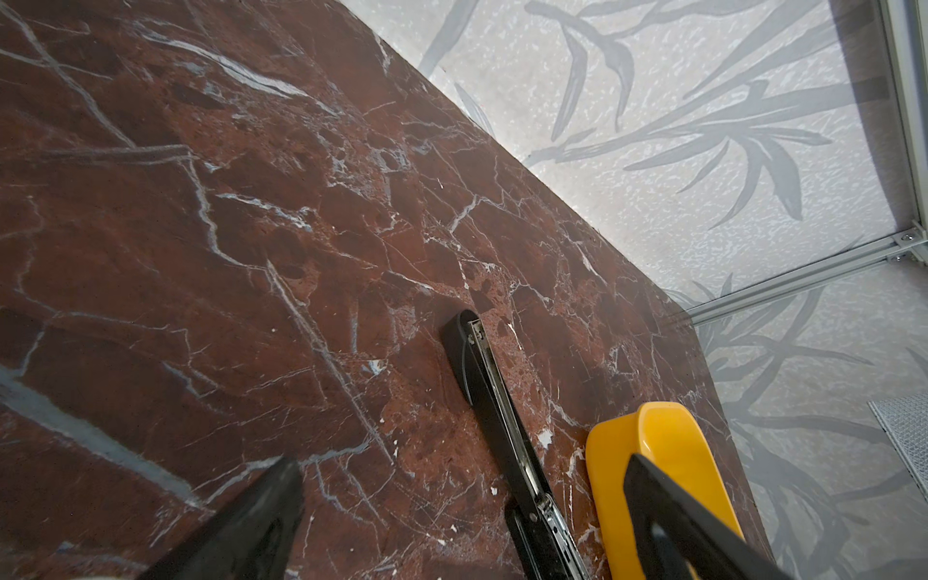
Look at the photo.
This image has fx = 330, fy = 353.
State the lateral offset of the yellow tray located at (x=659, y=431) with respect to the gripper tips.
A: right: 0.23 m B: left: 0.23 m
A
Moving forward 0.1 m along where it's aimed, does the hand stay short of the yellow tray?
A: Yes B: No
A
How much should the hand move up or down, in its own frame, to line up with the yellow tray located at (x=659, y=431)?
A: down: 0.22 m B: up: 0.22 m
A
